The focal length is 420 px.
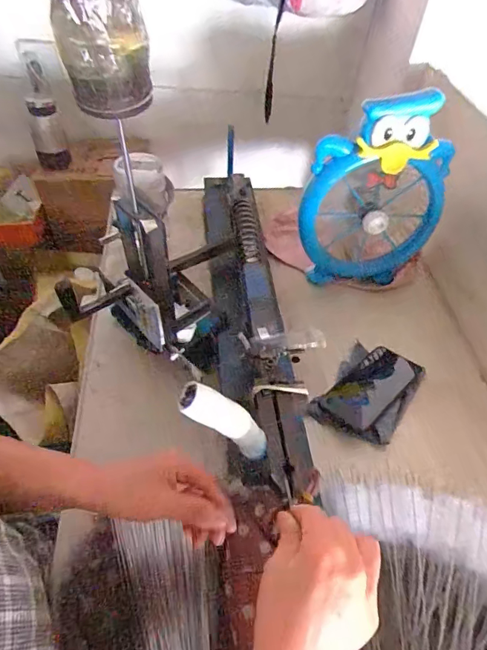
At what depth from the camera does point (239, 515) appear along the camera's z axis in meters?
0.436

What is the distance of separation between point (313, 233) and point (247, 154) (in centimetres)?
62.6

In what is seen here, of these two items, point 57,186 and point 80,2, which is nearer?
point 80,2

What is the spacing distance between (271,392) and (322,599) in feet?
0.637

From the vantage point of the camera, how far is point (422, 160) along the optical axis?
0.615 meters

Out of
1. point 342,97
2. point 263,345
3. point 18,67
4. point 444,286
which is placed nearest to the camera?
point 263,345

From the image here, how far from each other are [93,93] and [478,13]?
0.877 metres

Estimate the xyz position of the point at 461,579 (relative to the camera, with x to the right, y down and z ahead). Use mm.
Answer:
(200, 233, 373)

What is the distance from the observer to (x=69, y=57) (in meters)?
0.298

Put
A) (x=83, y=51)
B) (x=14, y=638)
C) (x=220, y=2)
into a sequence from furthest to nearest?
1. (x=220, y=2)
2. (x=83, y=51)
3. (x=14, y=638)

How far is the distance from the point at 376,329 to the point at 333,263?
14.3 cm

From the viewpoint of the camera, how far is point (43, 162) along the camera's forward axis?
1161 mm

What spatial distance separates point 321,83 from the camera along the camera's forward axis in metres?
1.221

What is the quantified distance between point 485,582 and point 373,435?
217 mm

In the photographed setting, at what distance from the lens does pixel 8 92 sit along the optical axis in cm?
112.0

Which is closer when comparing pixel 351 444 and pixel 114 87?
pixel 114 87

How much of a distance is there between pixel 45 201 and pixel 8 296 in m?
0.304

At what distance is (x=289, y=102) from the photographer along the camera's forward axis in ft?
4.215

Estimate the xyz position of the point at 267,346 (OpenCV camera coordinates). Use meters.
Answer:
(0.026, 0.024, 0.460)

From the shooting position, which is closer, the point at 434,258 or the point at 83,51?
the point at 83,51

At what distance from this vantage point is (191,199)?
924 millimetres

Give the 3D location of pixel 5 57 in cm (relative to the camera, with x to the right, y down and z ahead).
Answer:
(-63.4, -71.2, 114.8)

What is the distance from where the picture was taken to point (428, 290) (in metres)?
0.717
